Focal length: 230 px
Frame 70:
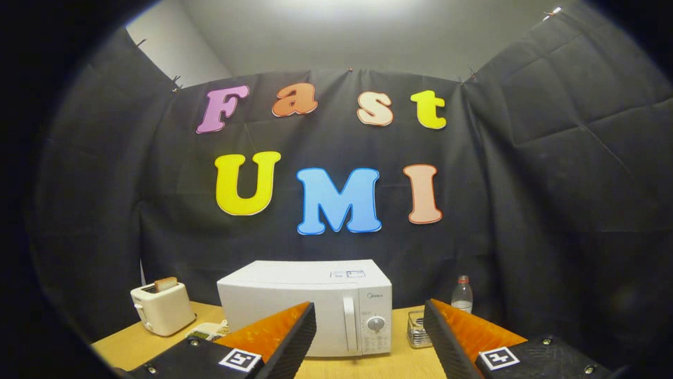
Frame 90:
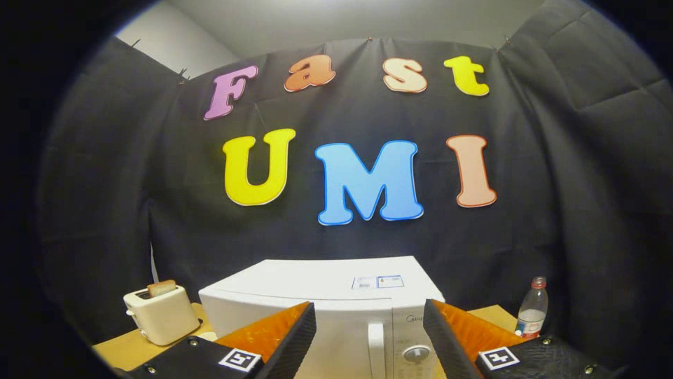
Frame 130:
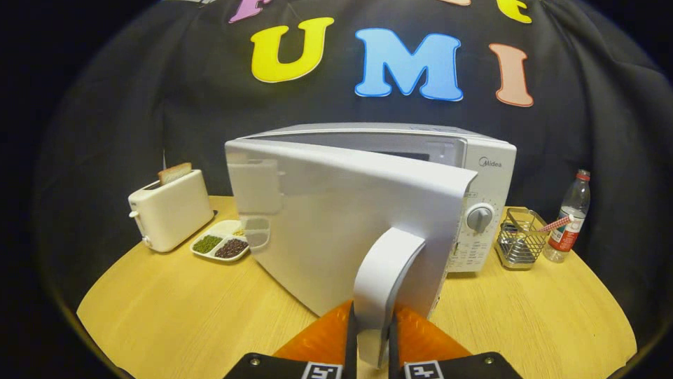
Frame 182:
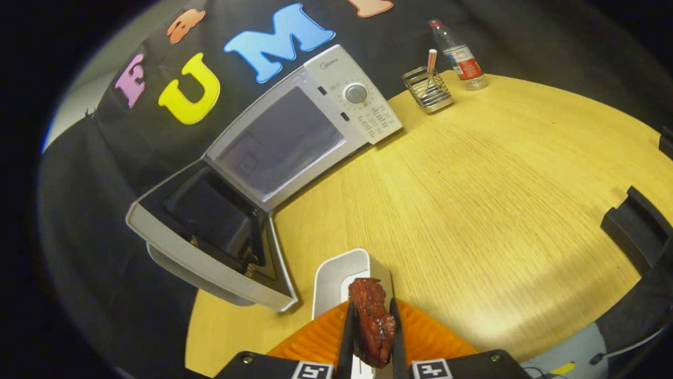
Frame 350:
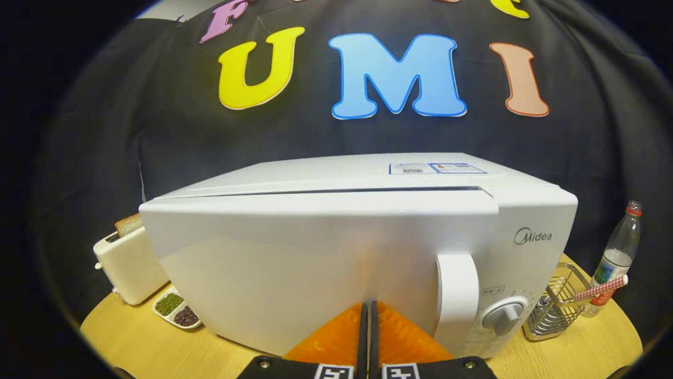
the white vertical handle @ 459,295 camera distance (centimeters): 9
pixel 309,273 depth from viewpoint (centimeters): 13
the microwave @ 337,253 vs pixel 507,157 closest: microwave @ 337,253
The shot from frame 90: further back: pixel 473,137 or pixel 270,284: pixel 473,137
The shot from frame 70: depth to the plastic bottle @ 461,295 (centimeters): 45
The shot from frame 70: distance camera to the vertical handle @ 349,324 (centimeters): 40
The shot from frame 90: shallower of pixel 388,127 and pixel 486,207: pixel 486,207
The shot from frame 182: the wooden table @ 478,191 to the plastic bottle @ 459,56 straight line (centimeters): 37
